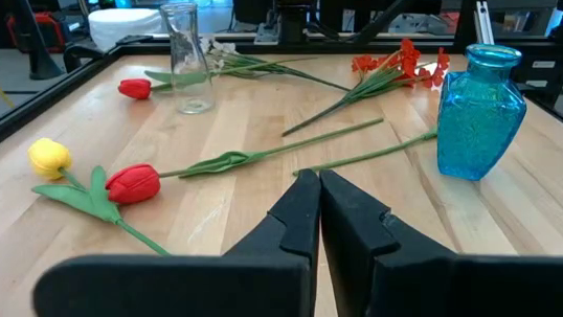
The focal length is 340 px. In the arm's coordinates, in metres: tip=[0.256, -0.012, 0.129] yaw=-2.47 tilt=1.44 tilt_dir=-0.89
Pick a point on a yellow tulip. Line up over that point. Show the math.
Yellow tulip: pixel (48, 154)
Spot straight below the gripper: below the picture
Gap right in the picture ≈ -0.260 m
Gap up in the picture ≈ 0.204 m
Picture right, in the arm's axes = (cos(yaw), sin(yaw)) = (cos(-2.47), sin(-2.47)) = (-0.783, -0.622)
Picture up, in the arm's axes = (-sin(yaw), cos(yaw)) = (0.622, -0.783)
Move = gap right * picture right + gap up * picture up = -0.260 * (-0.783, -0.622) + 0.204 * (0.622, -0.783) = (0.330, 0.002) m
Target = tip + move = (0.256, -0.012) + (0.330, 0.002) = (0.586, -0.010) m
Length of the move = sqrt(0.330^2 + 0.002^2) = 0.330 m
Lined up before moving (within 0.02 m)? 0.330 >= 0.02, so no
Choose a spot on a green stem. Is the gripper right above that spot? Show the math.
Green stem: pixel (122, 224)
Spot straight below the gripper: below the picture
Gap right in the picture ≈ -0.154 m
Gap up in the picture ≈ 0.129 m
Picture right, in the arm's axes = (cos(yaw), sin(yaw)) = (cos(-2.47), sin(-2.47)) = (-0.783, -0.622)
Picture up, in the arm's axes = (-sin(yaw), cos(yaw)) = (0.622, -0.783)
Move = gap right * picture right + gap up * picture up = -0.154 * (-0.783, -0.622) + 0.129 * (0.622, -0.783) = (0.201, -0.005) m
Target = tip + move = (0.256, -0.012) + (0.201, -0.005) = (0.457, -0.017) m
Length of the move = sqrt(0.201^2 + (-0.005)^2) = 0.201 m
Lined up (within 0.02 m)? 0.201 >= 0.02, so no
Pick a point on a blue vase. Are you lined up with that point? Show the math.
Blue vase: pixel (482, 106)
Spot straight below the gripper: below the picture
Gap right in the picture ≈ 0.165 m
Gap up in the picture ≈ 0.197 m
Picture right, in the arm's axes = (cos(yaw), sin(yaw)) = (cos(-2.47), sin(-2.47)) = (-0.783, -0.622)
Picture up, in the arm's axes = (-sin(yaw), cos(yaw)) = (0.622, -0.783)
Move = gap right * picture right + gap up * picture up = 0.165 * (-0.783, -0.622) + 0.197 * (0.622, -0.783) = (-0.007, -0.257) m
Target = tip + move = (0.256, -0.012) + (-0.007, -0.257) = (0.249, -0.269) m
Length of the move = sqrt((-0.007)^2 + (-0.257)^2) = 0.257 m
Lined up (within 0.02 m)? 0.257 >= 0.02, so no
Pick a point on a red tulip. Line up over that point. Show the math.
Red tulip: pixel (134, 185)
Spot straight below the gripper: below the picture
Gap right in the picture ≈ -0.155 m
Gap up in the picture ≈ 0.163 m
Picture right, in the arm's axes = (cos(yaw), sin(yaw)) = (cos(-2.47), sin(-2.47)) = (-0.783, -0.622)
Picture up, in the arm's axes = (-sin(yaw), cos(yaw)) = (0.622, -0.783)
Move = gap right * picture right + gap up * picture up = -0.155 * (-0.783, -0.622) + 0.163 * (0.622, -0.783) = (0.223, -0.031) m
Target = tip + move = (0.256, -0.012) + (0.223, -0.031) = (0.479, -0.043) m
Length of the move = sqrt(0.223^2 + (-0.031)^2) = 0.225 m
Lined up before moving (within 0.02 m)? 0.225 >= 0.02, so no
